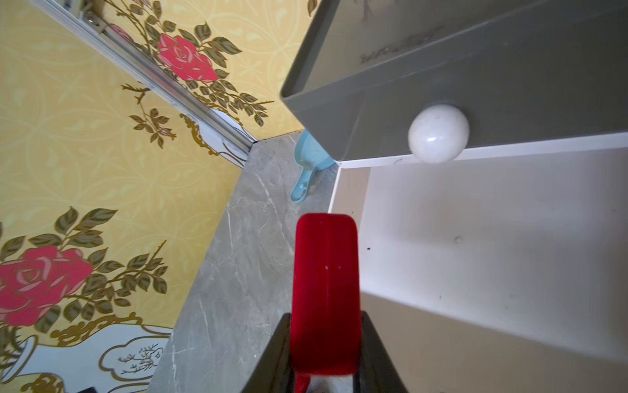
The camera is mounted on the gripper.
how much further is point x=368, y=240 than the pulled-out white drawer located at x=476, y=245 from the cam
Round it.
0.05 metres
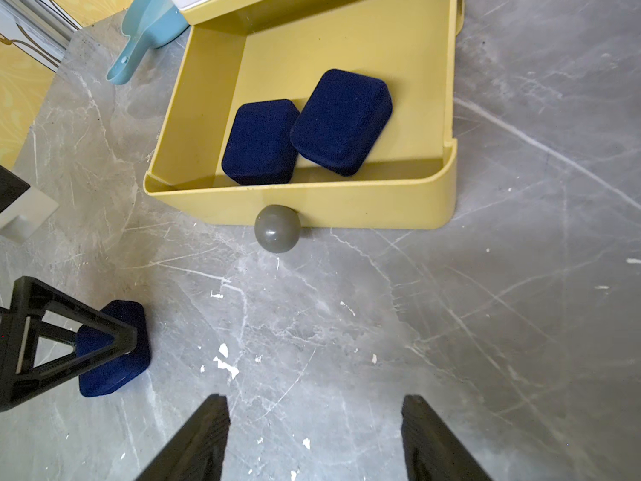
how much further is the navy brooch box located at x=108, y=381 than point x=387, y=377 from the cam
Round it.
0.05 metres
